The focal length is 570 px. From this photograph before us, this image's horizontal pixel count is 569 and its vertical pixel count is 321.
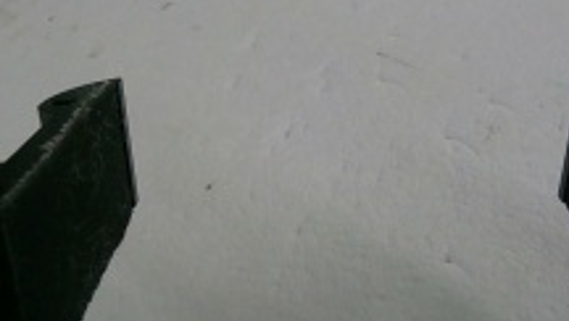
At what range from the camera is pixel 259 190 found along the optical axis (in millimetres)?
157

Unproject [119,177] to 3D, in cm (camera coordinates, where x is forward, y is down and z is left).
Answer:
(10.3, 0.3, 2.9)

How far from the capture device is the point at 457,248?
0.139 m

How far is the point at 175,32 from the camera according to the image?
0.203 metres

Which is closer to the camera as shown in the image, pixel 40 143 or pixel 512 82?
pixel 40 143

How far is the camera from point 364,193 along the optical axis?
152 millimetres

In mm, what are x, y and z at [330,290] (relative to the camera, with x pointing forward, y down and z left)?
(137, 31, -11)

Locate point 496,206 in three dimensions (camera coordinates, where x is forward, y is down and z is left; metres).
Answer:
(0.145, 0.012, -0.054)

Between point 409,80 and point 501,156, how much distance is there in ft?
0.125

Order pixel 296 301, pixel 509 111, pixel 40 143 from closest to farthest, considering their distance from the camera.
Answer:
pixel 40 143 → pixel 296 301 → pixel 509 111

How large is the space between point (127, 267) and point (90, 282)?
0.197 feet

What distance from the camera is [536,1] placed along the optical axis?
0.193m

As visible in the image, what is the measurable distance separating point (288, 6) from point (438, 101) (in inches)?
2.72

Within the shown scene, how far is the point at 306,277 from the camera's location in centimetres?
13.9

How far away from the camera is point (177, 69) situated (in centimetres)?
19.1

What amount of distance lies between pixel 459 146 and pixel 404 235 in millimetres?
33

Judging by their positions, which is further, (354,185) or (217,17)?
(217,17)

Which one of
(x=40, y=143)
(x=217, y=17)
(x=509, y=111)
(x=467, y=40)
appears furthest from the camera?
(x=217, y=17)

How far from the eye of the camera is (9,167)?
77 millimetres

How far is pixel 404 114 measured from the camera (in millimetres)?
168

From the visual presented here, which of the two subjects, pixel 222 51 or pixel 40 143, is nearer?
pixel 40 143

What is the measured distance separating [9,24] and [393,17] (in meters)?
0.143

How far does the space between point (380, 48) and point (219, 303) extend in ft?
0.321
